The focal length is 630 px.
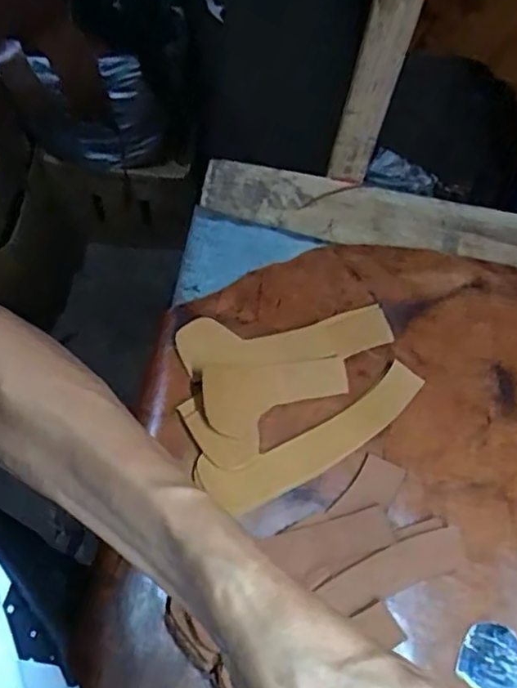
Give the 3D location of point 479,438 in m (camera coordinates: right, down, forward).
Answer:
(0.192, 0.083, 0.548)

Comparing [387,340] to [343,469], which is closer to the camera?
[343,469]

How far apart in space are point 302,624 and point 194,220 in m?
0.44

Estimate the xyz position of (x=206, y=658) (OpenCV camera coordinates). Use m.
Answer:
(-0.037, 0.222, 0.427)

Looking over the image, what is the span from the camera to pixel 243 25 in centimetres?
132.3

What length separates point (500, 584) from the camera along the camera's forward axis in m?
0.49

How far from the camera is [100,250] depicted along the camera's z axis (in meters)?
1.76

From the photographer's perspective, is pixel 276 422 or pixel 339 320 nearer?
pixel 276 422

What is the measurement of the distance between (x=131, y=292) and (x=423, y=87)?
0.92m

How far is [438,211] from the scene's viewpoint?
66.4cm

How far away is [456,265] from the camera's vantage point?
627mm

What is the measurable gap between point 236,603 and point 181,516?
0.04 meters

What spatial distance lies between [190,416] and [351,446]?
13.8 cm

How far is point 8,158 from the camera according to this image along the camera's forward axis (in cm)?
139.9

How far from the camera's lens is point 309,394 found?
54.0 cm

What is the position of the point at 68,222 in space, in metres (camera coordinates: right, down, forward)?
(-0.468, -0.295, 1.564)

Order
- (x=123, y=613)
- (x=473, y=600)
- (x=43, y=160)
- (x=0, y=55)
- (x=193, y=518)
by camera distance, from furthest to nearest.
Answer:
1. (x=43, y=160)
2. (x=0, y=55)
3. (x=473, y=600)
4. (x=123, y=613)
5. (x=193, y=518)

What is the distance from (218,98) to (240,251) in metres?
0.98

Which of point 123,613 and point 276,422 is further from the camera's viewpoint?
point 276,422

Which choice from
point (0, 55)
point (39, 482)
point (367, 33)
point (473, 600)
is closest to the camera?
point (39, 482)

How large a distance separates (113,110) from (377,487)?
42.10 inches

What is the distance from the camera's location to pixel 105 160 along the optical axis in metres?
1.40

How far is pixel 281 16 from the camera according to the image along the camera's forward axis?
1.29 m
